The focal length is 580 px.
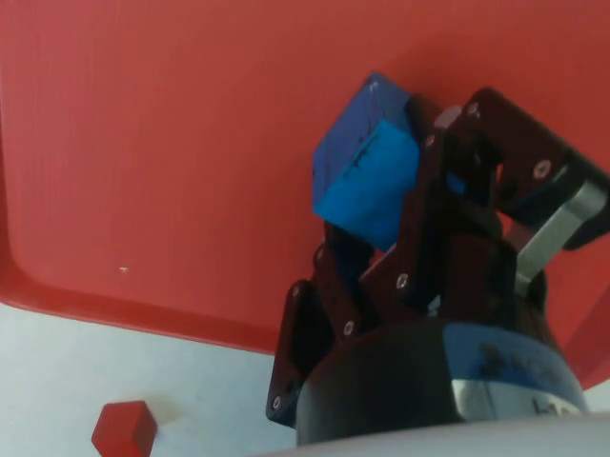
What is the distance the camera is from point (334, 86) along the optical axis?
25.3 cm

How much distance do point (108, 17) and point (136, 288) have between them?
0.490 feet

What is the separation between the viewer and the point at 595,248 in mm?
304

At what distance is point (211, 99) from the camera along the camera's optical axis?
0.259 meters

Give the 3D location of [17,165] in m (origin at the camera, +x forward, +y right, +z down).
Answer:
(0.282, -0.139, -0.035)

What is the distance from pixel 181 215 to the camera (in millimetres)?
297

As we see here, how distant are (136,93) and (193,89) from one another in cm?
2.6

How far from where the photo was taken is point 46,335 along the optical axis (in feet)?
1.162

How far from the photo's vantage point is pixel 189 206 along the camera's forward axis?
294mm

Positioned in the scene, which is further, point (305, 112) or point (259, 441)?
point (259, 441)

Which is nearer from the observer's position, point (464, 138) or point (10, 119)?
point (464, 138)

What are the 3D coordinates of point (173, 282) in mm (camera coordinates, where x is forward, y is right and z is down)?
(325, -75, 24)

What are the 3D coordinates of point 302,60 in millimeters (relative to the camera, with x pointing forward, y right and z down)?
(247, -2, -76)

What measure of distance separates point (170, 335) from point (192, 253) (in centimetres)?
5.7

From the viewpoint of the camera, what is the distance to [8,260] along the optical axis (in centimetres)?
31.6

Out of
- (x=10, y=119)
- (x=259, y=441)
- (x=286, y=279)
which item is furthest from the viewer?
(x=259, y=441)

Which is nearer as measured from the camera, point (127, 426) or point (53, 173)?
point (53, 173)

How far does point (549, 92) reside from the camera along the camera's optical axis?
0.829 feet

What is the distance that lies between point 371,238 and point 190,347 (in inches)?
6.95

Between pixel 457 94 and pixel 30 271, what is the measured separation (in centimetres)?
24.3

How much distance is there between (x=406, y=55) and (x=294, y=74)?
48mm

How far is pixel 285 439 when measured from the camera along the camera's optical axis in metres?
0.415

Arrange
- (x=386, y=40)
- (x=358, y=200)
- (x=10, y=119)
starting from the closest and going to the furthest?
(x=358, y=200) < (x=386, y=40) < (x=10, y=119)
